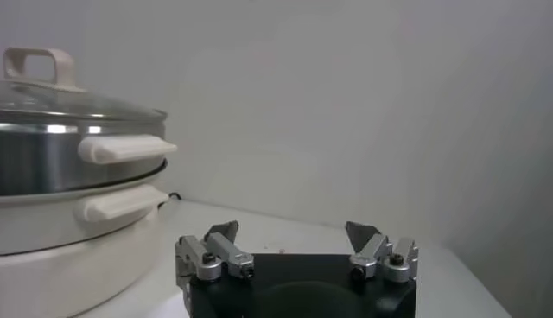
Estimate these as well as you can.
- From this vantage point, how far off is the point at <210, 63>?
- It's roughly 24.9 in from the lens.
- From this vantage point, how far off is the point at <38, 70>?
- It's roughly 28.4 in from the lens.
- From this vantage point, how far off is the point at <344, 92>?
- It's roughly 22.9 in from the lens.
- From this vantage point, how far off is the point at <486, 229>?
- It's roughly 22.6 in from the lens.
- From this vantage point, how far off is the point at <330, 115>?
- It's roughly 23.5 in from the lens.
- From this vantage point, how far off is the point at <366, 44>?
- It's roughly 22.0 in from the lens.
